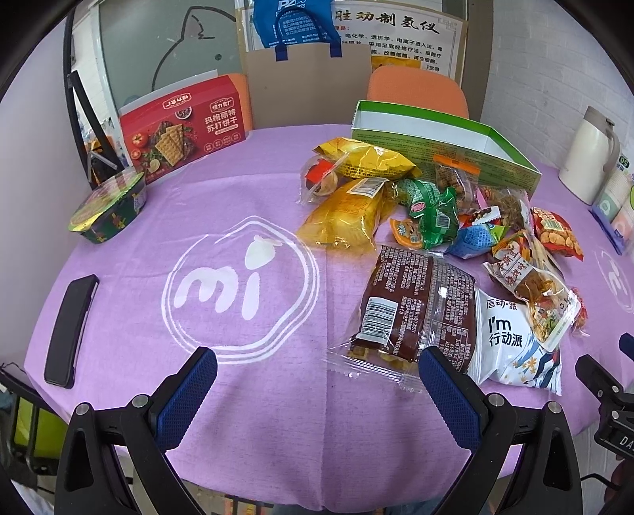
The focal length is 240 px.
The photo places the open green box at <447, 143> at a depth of 19.8 cm.
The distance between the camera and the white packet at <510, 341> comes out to 12.3 cm.
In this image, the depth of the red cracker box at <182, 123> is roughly 31.0 cm.
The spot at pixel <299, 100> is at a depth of 66.0 cm.
